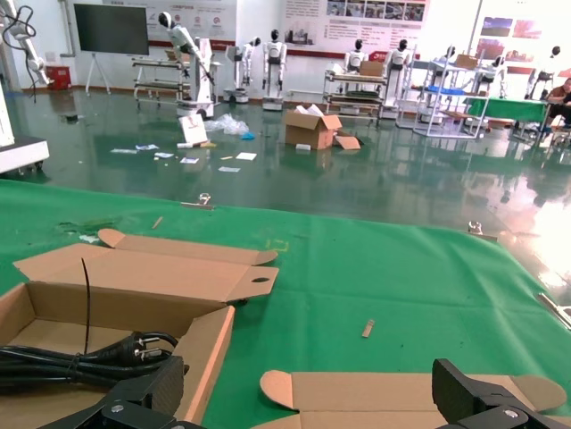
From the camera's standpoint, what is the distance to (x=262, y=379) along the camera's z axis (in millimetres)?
353

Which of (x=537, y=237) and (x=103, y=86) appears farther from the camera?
(x=103, y=86)

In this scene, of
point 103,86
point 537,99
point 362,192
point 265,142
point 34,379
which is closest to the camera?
point 34,379

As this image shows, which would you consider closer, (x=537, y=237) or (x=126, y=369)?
(x=126, y=369)

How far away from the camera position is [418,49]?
521.0 cm

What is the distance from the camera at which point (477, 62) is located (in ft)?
14.611

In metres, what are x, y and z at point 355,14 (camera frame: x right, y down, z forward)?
(1.022, -3.027, 5.200)

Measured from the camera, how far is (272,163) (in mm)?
3566

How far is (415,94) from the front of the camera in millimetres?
5322

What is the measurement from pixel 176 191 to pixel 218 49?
354.7cm

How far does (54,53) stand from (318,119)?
4.405 m

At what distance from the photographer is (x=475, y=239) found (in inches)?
26.98

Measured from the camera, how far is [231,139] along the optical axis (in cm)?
418.1

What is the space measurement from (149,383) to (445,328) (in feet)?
1.427

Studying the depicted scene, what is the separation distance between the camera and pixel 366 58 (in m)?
5.215

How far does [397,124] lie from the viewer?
531.1 cm

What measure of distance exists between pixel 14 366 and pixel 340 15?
5.934 m

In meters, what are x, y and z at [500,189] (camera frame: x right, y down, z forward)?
(2.017, -0.262, 3.275)

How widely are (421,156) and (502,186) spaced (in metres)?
0.954

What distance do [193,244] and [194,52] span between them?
4.459 meters

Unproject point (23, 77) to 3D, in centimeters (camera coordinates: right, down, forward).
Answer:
(-384.0, -202.8, 503.1)

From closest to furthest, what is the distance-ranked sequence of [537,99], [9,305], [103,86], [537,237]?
[9,305] < [537,237] < [537,99] < [103,86]

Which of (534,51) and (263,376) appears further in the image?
(534,51)
